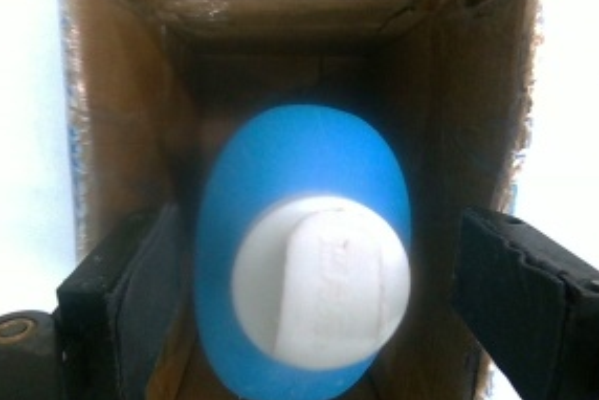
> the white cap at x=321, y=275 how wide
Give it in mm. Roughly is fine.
Roughly 31 millimetres
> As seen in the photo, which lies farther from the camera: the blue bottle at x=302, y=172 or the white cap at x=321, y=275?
The blue bottle
